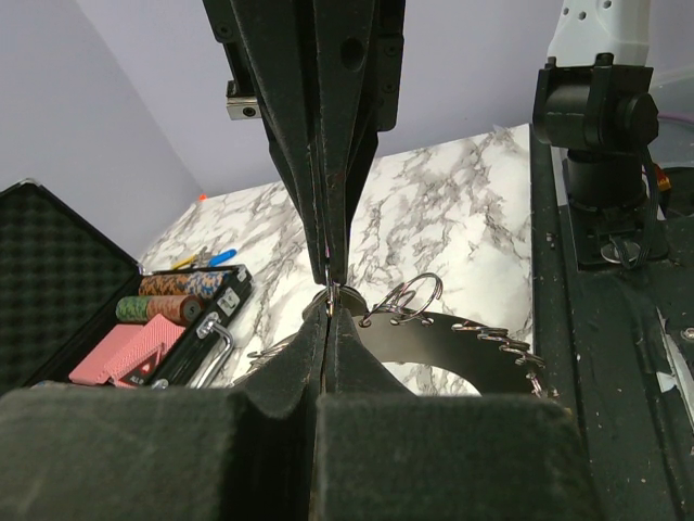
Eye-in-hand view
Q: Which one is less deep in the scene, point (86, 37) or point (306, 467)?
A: point (306, 467)
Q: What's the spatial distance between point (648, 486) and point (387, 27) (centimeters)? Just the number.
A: 28.3
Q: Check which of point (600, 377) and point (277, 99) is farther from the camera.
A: point (600, 377)
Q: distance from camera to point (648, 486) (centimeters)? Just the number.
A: 24.4
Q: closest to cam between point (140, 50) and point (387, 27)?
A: point (387, 27)
